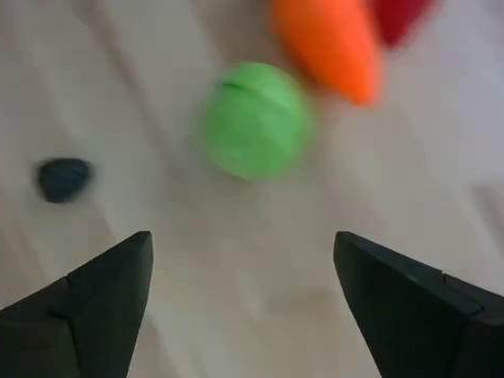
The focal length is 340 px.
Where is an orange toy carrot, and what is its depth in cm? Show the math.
Pixel: (326, 30)
Edges: (292, 52), (378, 52)
Apparent size = 378 - 292 = 86 px
Physical size: about 4.1 cm
Distance = focal length * physical size / apparent size = 340 * 4.1 / 86 = 16.2 cm
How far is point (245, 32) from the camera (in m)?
0.186
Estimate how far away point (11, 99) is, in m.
0.192
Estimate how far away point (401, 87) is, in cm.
18.1
